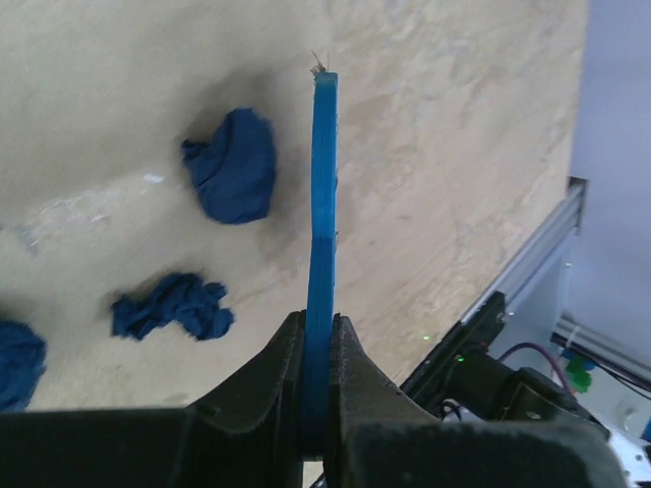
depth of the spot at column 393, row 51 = 10.2 inches
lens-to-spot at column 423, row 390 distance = 17.9 inches
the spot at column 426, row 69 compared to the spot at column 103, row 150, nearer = The spot at column 103, row 150
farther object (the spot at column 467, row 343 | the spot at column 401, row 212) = The spot at column 467, row 343
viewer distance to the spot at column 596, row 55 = 17.2 inches
